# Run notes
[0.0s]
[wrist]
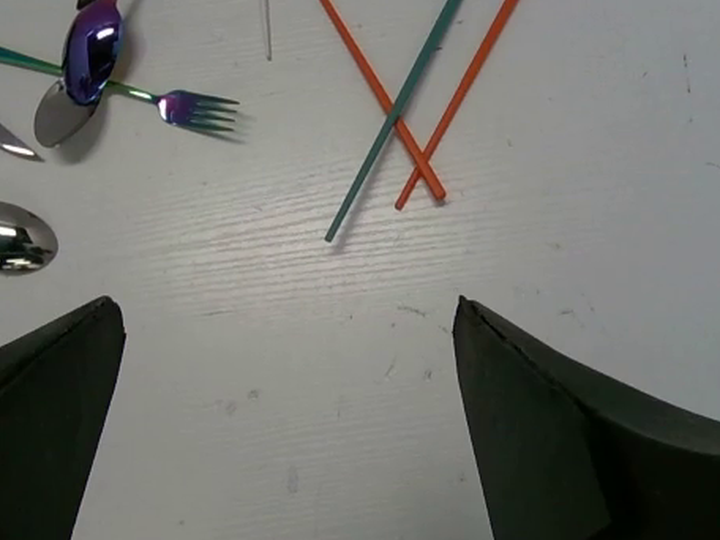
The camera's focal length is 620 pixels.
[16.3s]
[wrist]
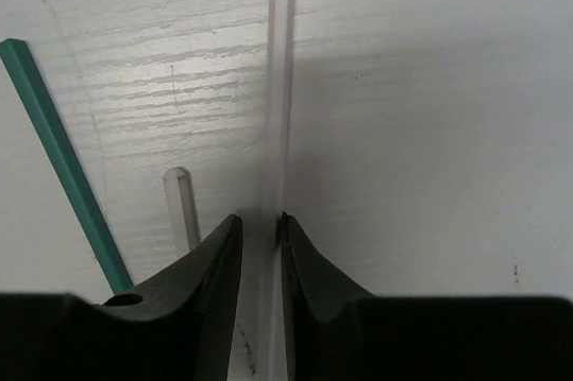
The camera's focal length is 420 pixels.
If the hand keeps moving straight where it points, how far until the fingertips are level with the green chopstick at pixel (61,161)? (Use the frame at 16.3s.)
1.3 centimetres
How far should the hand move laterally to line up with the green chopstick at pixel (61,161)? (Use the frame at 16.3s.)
6.9 centimetres to the left
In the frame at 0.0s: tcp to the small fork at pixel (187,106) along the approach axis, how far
23.4 centimetres
